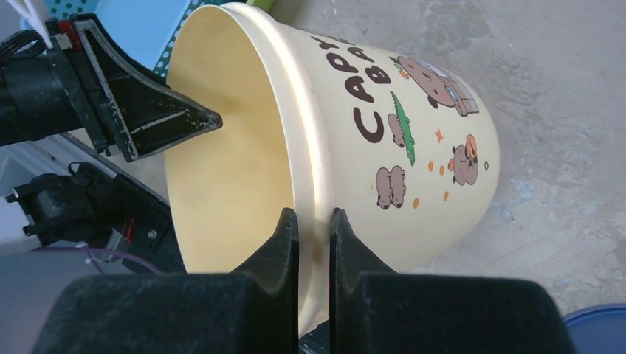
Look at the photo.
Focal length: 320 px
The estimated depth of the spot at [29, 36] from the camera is 21.8 cm.
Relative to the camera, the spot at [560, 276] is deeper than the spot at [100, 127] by 16.1 cm.
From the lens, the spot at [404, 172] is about 18.4 cm away.
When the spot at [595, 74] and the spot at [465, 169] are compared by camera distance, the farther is the spot at [595, 74].
